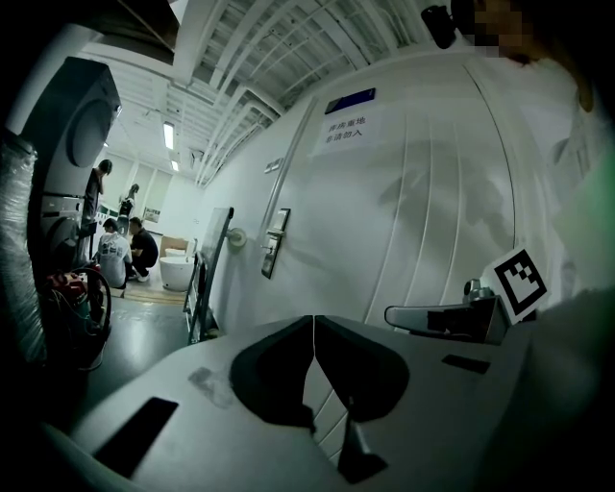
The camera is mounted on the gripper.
Of the two, the surface at x=211, y=203 and the surface at x=293, y=233, the farther is the surface at x=211, y=203.
The surface at x=211, y=203 and the lock plate at x=275, y=240 sit about 275 cm from each other.
Between the surface at x=320, y=131 and the surface at x=358, y=247, the one that lies farther from the camera is the surface at x=320, y=131.
From the viewpoint of this photo, the lock plate at x=275, y=240 is 64 cm away.
The difference in camera distance, the surface at x=196, y=165 minus the surface at x=317, y=117, is 255 cm.
In this image, the depth of the surface at x=307, y=309 is roughly 47 cm.
